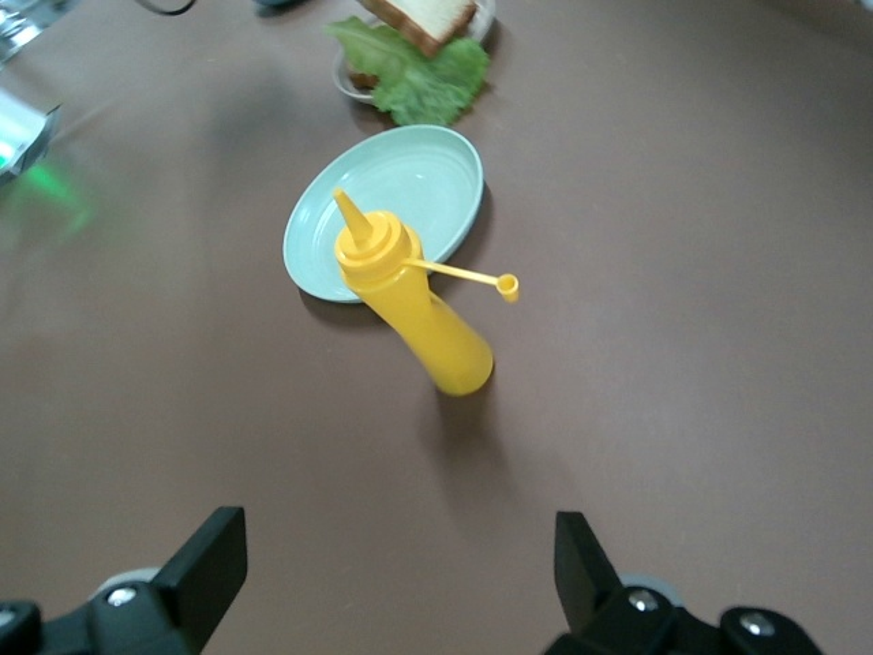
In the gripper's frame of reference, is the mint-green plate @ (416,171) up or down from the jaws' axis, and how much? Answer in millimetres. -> 170 mm up
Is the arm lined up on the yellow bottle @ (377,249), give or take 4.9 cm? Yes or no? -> no
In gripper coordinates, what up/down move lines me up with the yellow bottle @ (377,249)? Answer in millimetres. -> 88 mm up
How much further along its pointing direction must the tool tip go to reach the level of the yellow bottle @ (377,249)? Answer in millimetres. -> 108 mm
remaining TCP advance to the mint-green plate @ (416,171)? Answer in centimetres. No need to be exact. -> 36 cm
